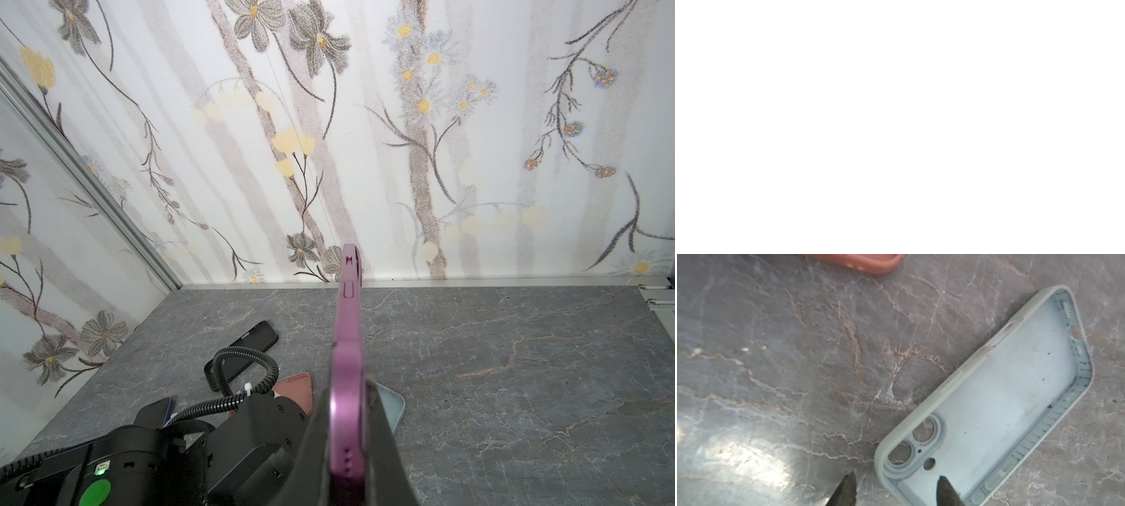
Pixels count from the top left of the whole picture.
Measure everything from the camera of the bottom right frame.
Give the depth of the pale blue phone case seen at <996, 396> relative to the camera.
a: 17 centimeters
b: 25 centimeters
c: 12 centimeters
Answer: c
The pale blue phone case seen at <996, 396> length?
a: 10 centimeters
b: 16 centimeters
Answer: b
